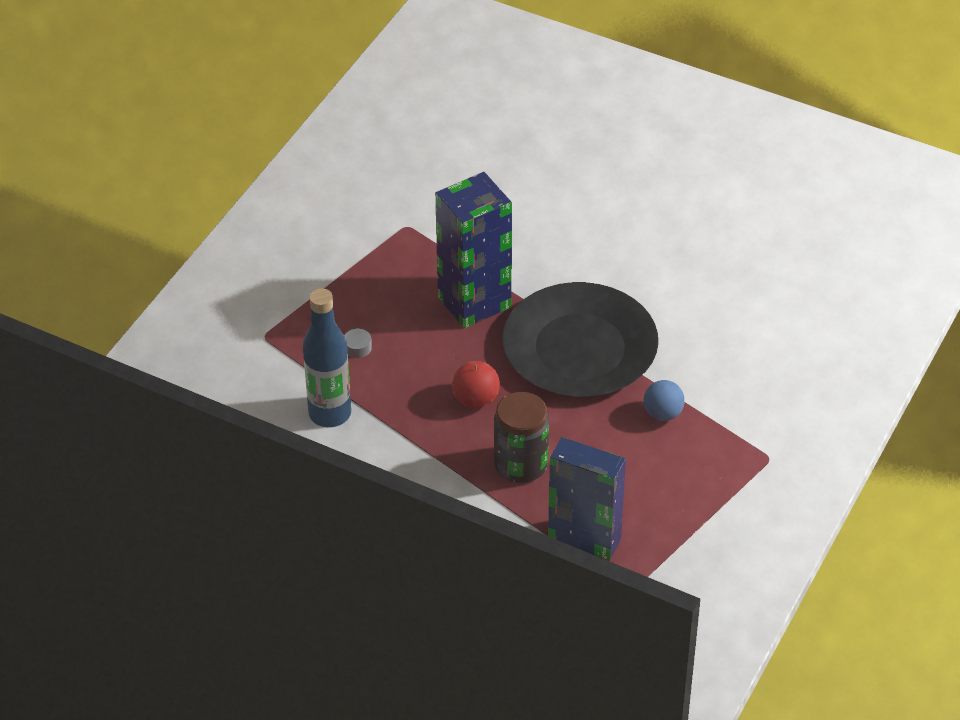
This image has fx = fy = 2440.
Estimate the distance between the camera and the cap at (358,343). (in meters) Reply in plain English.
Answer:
Depth: 3.46 m.
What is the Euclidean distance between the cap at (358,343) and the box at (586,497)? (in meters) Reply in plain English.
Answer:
About 0.48 m apart.
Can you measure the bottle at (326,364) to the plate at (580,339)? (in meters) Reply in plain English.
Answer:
The distance is about 0.40 m.
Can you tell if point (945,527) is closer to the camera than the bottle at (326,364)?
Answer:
no
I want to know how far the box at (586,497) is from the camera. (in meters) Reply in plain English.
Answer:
It's 3.15 m away.
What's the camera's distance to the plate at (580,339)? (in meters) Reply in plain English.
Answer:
Close to 3.49 m.
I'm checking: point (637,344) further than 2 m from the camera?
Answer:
yes
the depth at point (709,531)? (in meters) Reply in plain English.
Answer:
The depth is 3.26 m.
